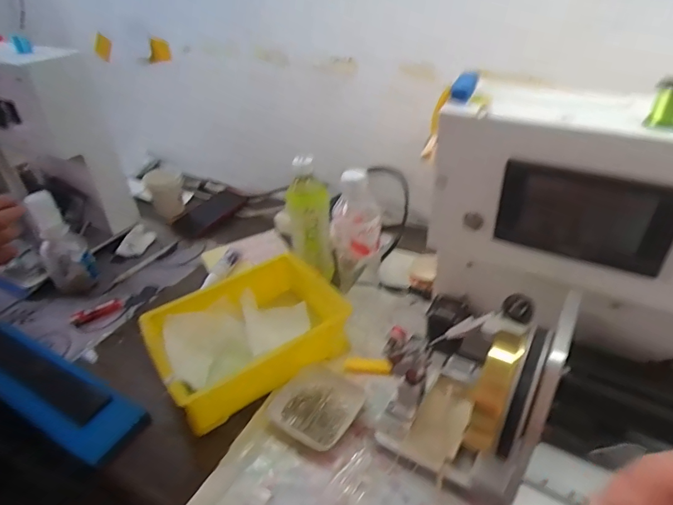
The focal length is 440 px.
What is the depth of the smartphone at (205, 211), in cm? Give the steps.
Edge pixels: (177, 234), (243, 195)
Physical size across the line of sight: about 16.1 cm
Apparent size = sqrt((243 - 177)^2 + (234 - 195)^2) = 77 px
Depth = focal length * physical size / apparent size = 440 * 16.1 / 77 = 92.0 cm
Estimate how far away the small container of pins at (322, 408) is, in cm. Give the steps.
Edge pixels: (340, 372), (292, 438)
Physical size across the line of sight: about 10.1 cm
Apparent size = sqrt((340 - 292)^2 + (438 - 372)^2) = 82 px
Depth = focal length * physical size / apparent size = 440 * 10.1 / 82 = 54.2 cm
